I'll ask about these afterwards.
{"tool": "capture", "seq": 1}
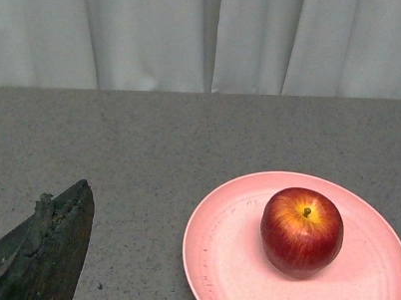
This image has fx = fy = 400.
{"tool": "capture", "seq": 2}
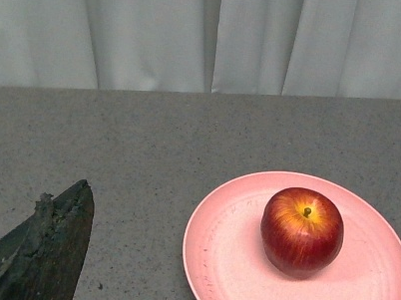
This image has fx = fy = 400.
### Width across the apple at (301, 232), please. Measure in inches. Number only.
3

